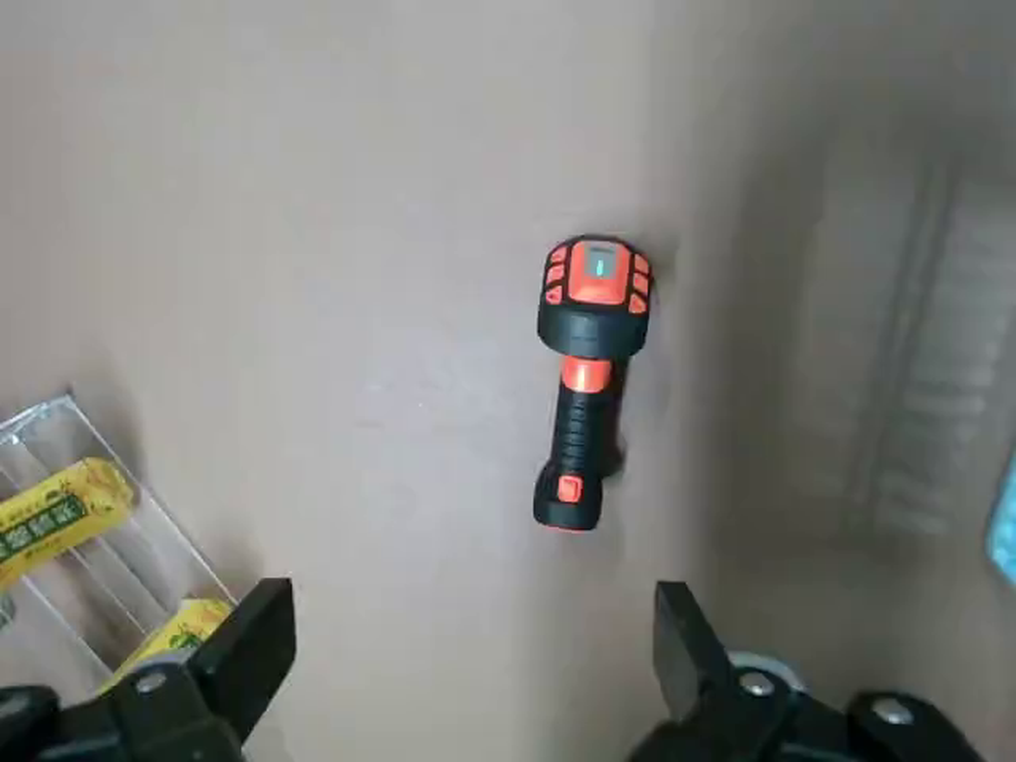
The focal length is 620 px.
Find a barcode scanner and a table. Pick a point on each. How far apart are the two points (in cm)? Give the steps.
Barcode scanner: pixel (588, 373), depth ≈ 39.7 cm
Table: pixel (288, 208), depth ≈ 46.7 cm
Difference across the image ≈ 25.4 cm
Depth difference = 46.7 - 39.7 = 7.0 cm
Straight-line distance = √(difference across the image² + depth difference²) = √(25.4² + 7.0²) = 26.3 cm
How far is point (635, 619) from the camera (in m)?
0.516
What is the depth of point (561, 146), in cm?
42.9
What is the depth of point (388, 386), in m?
0.493
